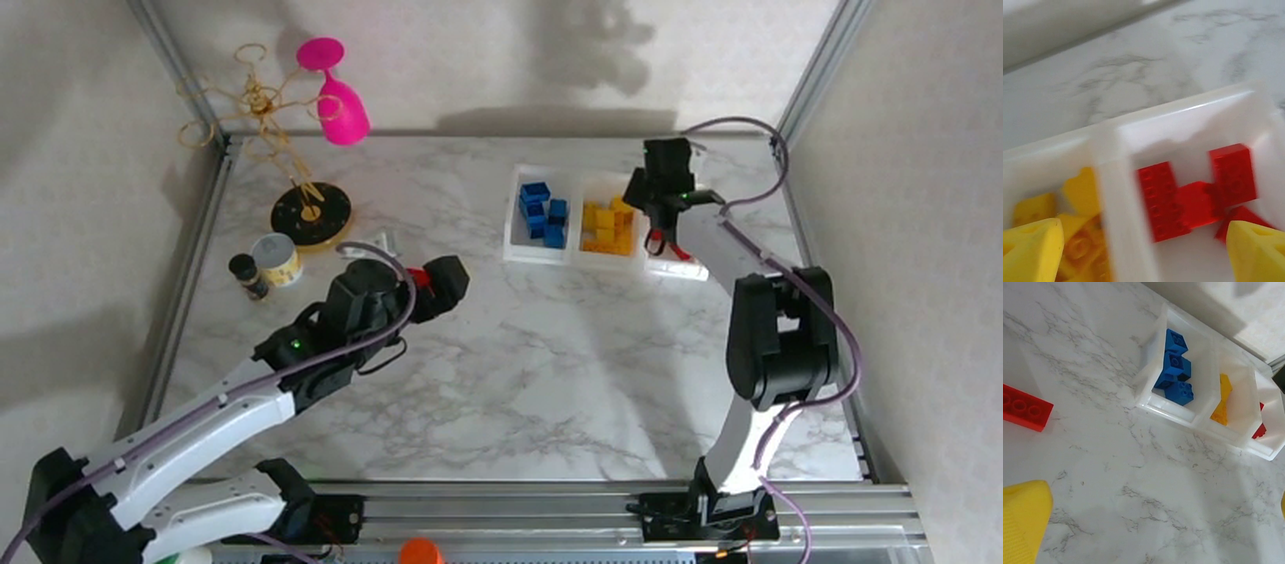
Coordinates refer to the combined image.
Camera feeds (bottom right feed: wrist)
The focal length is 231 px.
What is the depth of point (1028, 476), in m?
0.250
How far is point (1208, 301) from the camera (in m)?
0.583
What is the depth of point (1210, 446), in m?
0.454
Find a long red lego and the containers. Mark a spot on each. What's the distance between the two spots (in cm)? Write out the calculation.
Long red lego: pixel (1015, 405), depth ≈ 24.7 cm
Containers: pixel (1153, 402), depth ≈ 34.8 cm
Gap across the image ≈ 14.6 cm
Depth gap = 34.8 − 24.7 = 10.1 cm
Total distance = √(gap across the image² + depth gap²) = √(14.6² + 10.1²) = 17.8 cm
